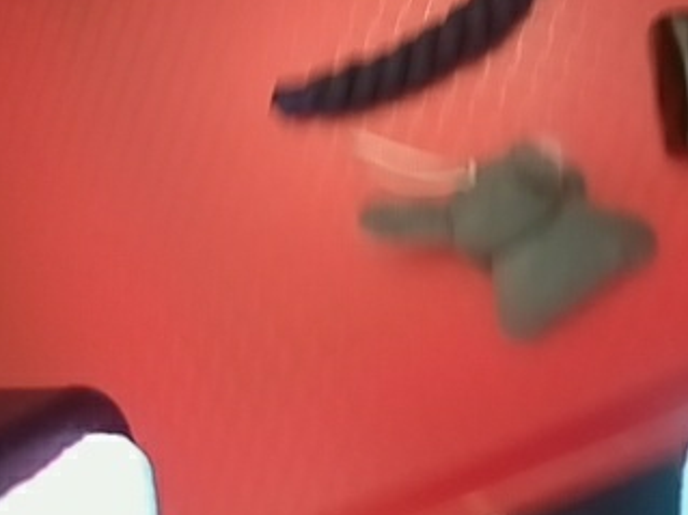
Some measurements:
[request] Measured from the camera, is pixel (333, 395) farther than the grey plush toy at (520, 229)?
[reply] Yes.
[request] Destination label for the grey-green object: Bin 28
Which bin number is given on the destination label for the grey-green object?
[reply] The destination label gives bin number 28.
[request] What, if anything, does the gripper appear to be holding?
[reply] Nothing visible.
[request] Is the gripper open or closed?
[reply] It appears open.
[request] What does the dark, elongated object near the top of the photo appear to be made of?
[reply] It appears to be made of twisted cord or rope.
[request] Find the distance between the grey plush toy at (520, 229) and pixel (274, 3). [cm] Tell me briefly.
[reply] The estimated distance from pixel (274, 3) to the grey plush toy at (520, 229) is 11.7 cm.
